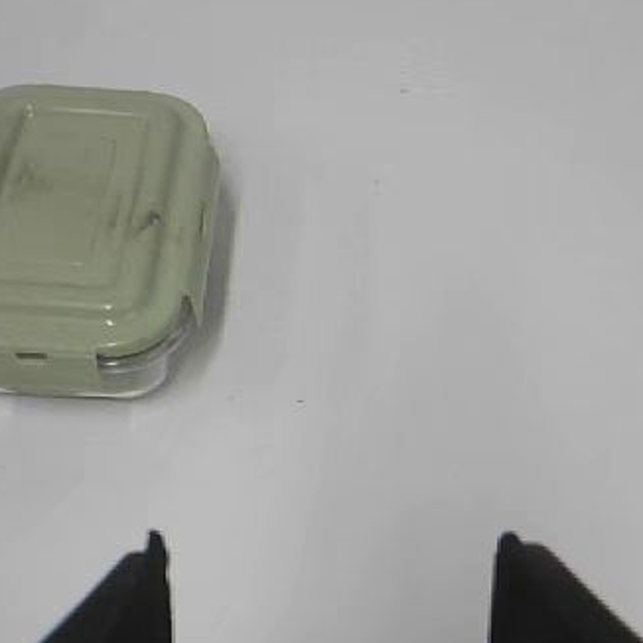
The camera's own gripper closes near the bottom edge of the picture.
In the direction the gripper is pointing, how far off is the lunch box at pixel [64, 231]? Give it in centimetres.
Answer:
about 26.1 cm
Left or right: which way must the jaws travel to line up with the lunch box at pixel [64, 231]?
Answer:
left
